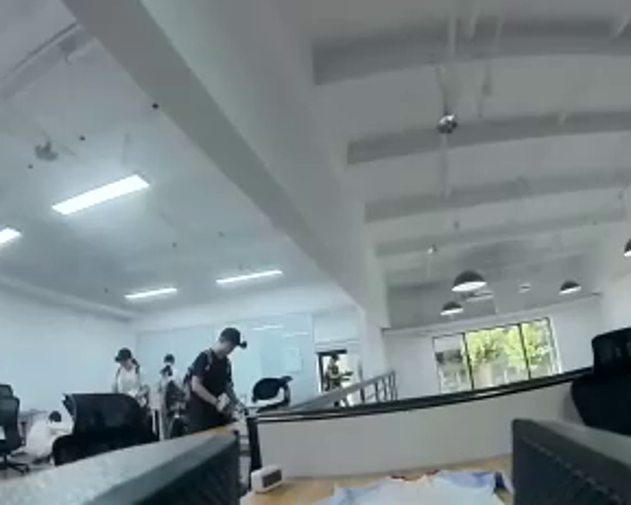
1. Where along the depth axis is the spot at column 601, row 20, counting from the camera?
Its depth is about 1948 millimetres.
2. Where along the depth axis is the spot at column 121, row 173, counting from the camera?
Its depth is about 3902 millimetres.
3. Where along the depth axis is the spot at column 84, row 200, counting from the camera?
Its depth is about 2898 millimetres.
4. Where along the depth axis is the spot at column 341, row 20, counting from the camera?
Its depth is about 2344 millimetres.
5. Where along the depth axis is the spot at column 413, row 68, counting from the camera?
Its depth is about 2564 millimetres.
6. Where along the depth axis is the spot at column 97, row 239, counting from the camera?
Its depth is about 5315 millimetres.
